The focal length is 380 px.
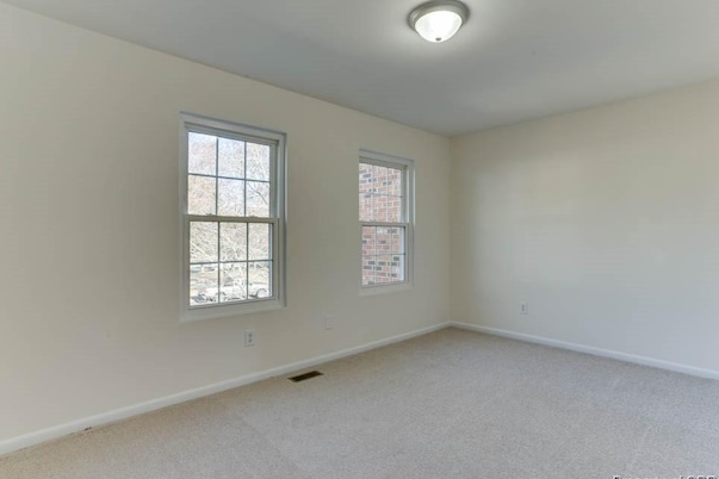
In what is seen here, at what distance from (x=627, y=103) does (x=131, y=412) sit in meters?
4.80

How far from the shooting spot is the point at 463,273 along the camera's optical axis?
4.84 meters

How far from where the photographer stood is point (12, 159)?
6.92 feet

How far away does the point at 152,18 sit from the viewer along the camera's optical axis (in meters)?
2.24

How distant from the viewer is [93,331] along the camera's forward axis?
2.35 metres

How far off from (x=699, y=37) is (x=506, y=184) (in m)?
2.15

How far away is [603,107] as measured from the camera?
3.70 metres

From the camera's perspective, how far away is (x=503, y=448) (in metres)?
2.10

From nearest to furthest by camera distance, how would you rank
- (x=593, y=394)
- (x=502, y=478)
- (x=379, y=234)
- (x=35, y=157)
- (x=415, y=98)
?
(x=502, y=478) → (x=35, y=157) → (x=593, y=394) → (x=415, y=98) → (x=379, y=234)

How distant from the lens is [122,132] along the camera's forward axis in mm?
2466

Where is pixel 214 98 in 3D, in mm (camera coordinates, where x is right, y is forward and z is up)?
(-1103, 2865, 1070)

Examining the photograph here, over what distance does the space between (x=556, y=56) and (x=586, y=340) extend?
273cm

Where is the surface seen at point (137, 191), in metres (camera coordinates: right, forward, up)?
(-1.48, 2.53, 0.32)

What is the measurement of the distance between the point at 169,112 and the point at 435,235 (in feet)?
10.7

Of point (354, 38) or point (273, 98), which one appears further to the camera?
point (273, 98)

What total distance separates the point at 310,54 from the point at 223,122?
859 millimetres

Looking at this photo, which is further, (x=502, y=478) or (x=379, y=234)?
(x=379, y=234)

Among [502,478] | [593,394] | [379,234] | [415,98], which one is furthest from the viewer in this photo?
[379,234]

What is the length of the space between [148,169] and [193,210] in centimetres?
42

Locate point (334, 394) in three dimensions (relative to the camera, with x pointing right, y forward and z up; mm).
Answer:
(-187, 2800, -1155)

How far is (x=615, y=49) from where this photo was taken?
8.50ft

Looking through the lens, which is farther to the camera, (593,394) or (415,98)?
(415,98)

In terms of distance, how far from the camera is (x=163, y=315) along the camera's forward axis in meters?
2.62
